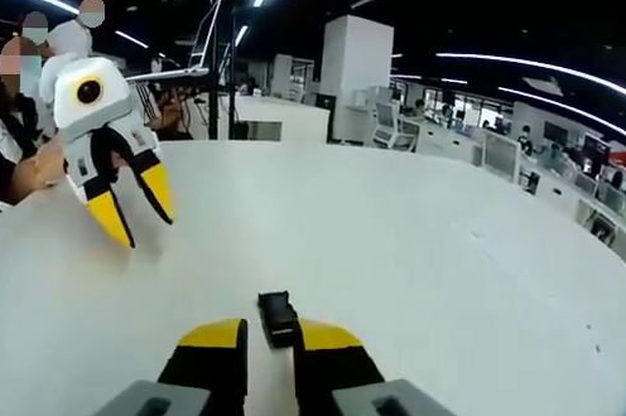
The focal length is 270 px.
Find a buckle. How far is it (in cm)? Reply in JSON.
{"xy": [277, 318], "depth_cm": 14.3}
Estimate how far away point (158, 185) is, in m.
0.187
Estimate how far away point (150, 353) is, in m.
0.118
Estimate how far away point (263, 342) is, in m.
0.137
